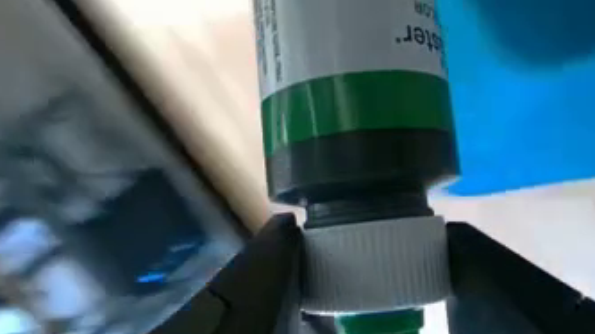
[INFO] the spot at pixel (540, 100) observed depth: 228 mm
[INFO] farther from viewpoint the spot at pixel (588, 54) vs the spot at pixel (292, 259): the spot at pixel (588, 54)
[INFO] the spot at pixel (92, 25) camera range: 458 mm
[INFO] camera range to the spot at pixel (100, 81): 472 mm
